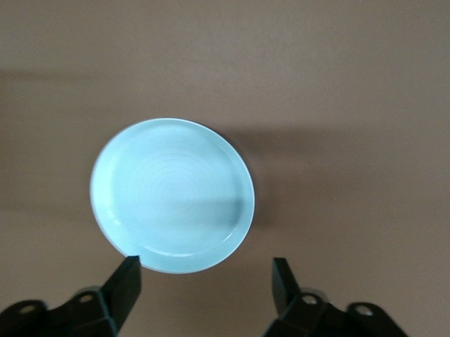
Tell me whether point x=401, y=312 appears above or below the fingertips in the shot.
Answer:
In the shot, point x=401, y=312 is below the fingertips.
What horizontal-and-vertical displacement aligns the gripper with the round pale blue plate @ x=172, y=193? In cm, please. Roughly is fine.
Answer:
Adjust 5 cm left and 1 cm up.
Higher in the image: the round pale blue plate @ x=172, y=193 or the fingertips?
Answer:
The round pale blue plate @ x=172, y=193 is higher in the image.
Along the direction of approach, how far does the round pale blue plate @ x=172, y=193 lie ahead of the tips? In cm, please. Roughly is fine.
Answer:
Looks like 16 cm.
